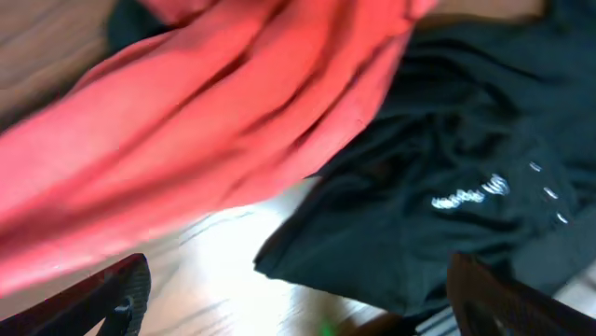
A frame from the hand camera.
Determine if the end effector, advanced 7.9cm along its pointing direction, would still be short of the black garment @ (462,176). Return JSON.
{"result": true}
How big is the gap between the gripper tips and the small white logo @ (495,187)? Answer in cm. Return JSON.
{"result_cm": 28.4}
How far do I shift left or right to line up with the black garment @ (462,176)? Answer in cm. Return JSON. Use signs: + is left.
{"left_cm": -16.1}
